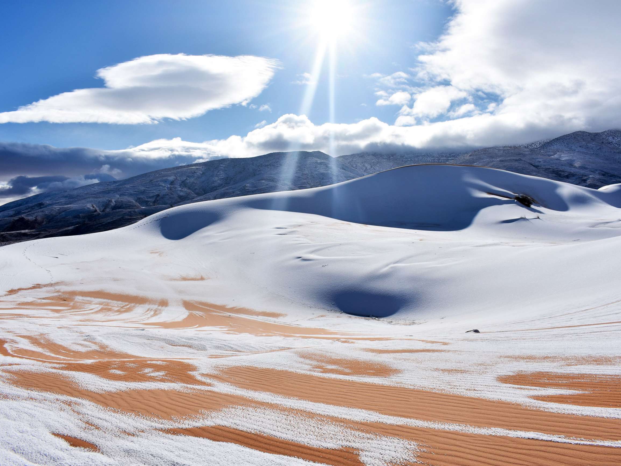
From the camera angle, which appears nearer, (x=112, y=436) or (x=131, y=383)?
(x=112, y=436)

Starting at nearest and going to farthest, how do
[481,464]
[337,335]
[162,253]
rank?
1. [481,464]
2. [337,335]
3. [162,253]

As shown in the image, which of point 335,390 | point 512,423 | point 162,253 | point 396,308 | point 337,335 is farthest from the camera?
point 162,253

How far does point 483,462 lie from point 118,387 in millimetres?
4680

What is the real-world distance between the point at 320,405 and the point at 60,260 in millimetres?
31517

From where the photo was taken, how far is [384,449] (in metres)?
3.51

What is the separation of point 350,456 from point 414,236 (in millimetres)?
29128

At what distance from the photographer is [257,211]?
140 feet

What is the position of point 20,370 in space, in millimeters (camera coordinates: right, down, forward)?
(-4738, 2252, 6255)

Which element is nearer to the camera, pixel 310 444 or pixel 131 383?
pixel 310 444

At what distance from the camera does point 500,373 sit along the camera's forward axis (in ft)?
20.9

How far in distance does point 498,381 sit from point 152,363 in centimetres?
601

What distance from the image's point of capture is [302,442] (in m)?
3.65

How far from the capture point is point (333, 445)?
3.59m

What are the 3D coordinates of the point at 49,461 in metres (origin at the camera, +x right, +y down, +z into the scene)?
(-2.17, 1.90, 3.18)

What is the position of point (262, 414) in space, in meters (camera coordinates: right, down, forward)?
(-0.55, 2.09, 4.39)

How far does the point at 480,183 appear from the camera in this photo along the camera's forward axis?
51532 millimetres

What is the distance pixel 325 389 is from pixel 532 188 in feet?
189

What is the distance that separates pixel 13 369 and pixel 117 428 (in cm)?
382

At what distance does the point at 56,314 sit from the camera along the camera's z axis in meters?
16.6

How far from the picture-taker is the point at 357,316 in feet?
58.6

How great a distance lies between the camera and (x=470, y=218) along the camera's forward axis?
41.9 meters
